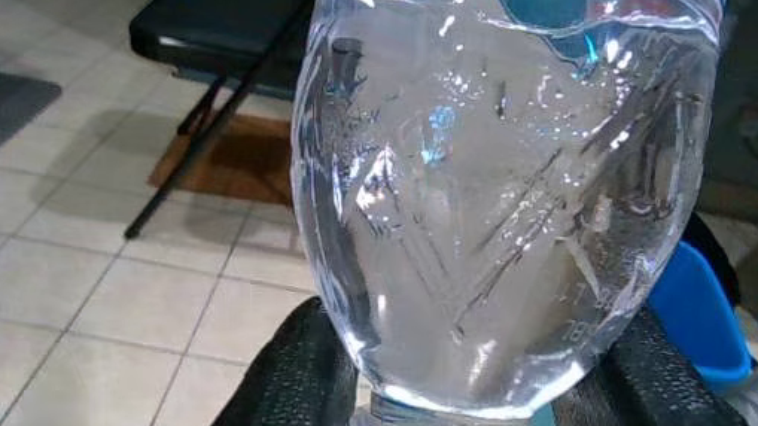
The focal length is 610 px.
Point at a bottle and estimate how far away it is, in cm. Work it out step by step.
Position in the image: (542, 240)
Opposite edges: (297, 205), (667, 257)
Size in pixels = √((667 − 297)² + (257 − 205)²) = 374 px
Real size ≈ 4.8 cm
Distance from the camera = focal length × real size / size in pixels = 610 × 4.8 / 374 = 7.8 cm
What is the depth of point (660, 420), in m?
0.064
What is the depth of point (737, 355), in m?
0.714
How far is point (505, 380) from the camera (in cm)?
7.5
